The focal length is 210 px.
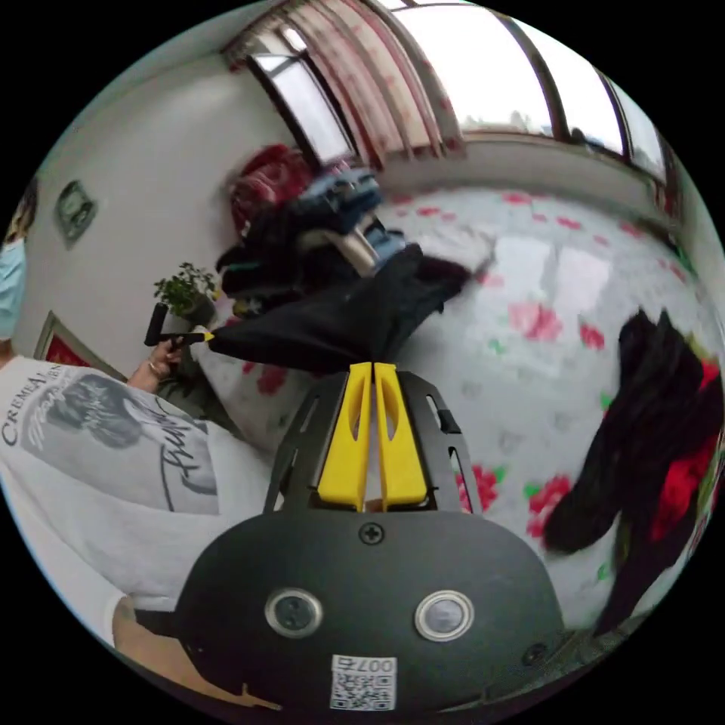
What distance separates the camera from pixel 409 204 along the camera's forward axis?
113.2 cm

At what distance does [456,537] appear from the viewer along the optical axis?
4.1cm

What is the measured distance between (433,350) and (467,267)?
0.835 feet

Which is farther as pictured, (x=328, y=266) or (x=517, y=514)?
(x=328, y=266)

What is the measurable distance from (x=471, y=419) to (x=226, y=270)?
983 millimetres

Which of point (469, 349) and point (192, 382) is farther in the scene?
point (192, 382)

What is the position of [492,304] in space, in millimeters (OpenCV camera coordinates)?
(338, -168, 473)

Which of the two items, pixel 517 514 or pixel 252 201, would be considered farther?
pixel 252 201

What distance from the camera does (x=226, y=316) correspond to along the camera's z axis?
1.107m

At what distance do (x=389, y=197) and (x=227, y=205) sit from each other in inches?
52.54

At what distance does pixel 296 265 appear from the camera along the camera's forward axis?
2.479ft

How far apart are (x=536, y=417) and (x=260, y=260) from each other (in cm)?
92.9

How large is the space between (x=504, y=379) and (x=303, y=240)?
2.366ft

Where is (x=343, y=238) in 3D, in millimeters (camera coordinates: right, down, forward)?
(-52, -413, 594)

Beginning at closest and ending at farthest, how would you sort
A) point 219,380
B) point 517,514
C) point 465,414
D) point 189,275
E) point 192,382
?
point 517,514, point 465,414, point 219,380, point 189,275, point 192,382

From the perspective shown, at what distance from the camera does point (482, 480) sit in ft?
0.945

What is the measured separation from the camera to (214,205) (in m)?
1.152

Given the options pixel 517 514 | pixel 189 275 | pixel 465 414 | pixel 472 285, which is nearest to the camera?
pixel 517 514

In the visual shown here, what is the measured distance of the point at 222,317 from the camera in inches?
44.68

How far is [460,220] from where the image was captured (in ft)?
2.616

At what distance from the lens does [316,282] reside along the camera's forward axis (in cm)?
82.8

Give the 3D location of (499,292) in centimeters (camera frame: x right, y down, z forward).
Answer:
(37.7, -21.0, 48.4)

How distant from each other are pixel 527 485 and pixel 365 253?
0.724 metres
